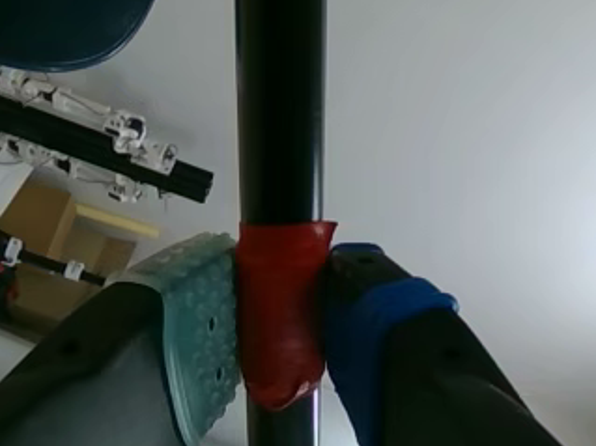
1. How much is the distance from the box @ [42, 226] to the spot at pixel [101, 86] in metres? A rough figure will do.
0.6
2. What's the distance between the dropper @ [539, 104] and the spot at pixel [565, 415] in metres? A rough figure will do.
Not in the image.
